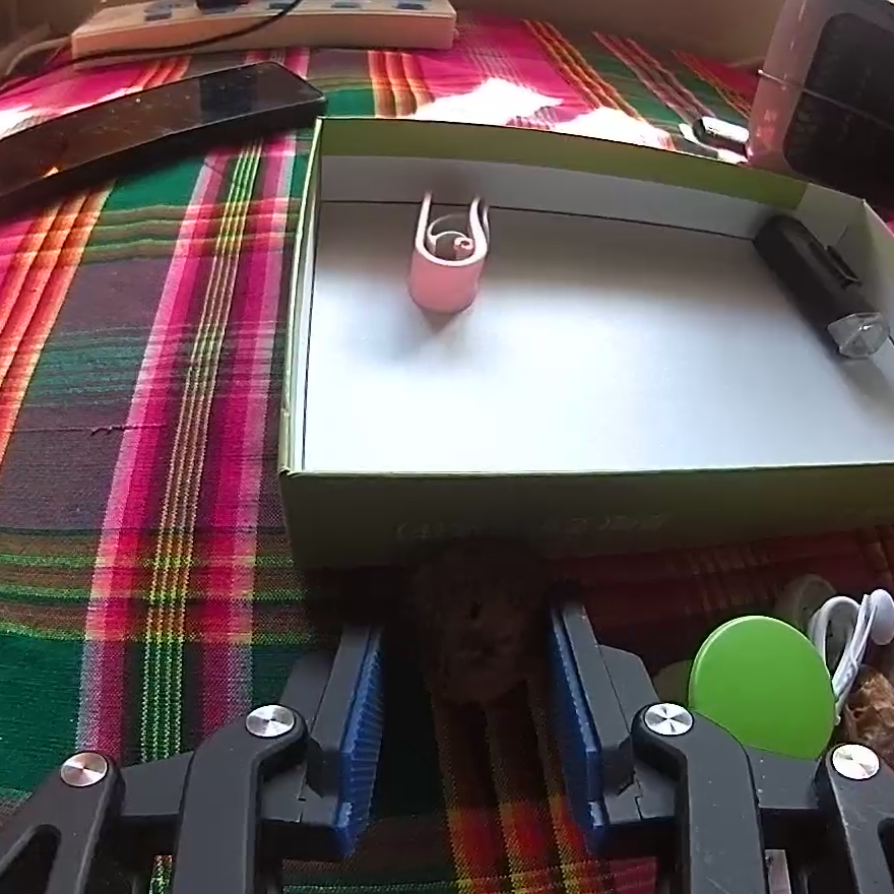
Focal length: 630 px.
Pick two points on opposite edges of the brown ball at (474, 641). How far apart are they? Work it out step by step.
Actual size ≈ 3.2 cm
Edge pixels: (471, 704), (479, 541)
Size in pixels = √((479 - 471)² + (704 - 541)²) = 163 px
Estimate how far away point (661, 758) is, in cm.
7.2
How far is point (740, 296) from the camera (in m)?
0.22
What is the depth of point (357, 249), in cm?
19.7
